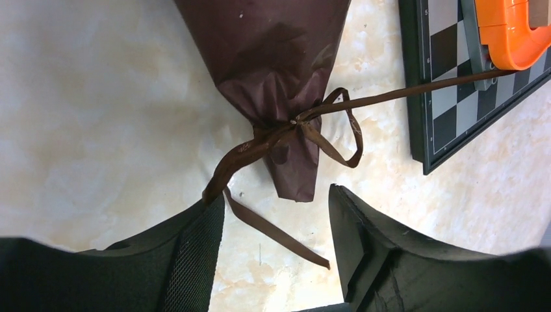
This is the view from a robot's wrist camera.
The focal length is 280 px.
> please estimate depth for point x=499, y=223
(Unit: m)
0.462 meters.
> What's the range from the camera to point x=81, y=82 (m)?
0.128 meters.
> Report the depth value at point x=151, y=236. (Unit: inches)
3.2 inches.
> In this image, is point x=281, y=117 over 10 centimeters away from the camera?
Yes.
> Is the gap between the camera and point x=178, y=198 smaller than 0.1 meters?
No.
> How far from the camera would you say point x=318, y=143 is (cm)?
18.1 centimeters.
